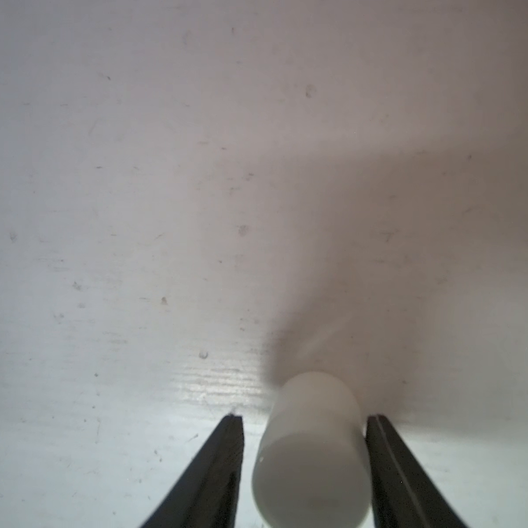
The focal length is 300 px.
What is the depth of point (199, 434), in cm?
12.0
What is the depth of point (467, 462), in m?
0.112
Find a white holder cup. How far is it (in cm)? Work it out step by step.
Pixel: (313, 488)
Edge pixels: (258, 449), (366, 449)
Size in the image = 366 - 258 = 108 px
Real size: about 3.1 cm
Depth = focal length * real size / size in the image = 300 * 3.1 / 108 = 8.6 cm
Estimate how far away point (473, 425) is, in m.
0.110
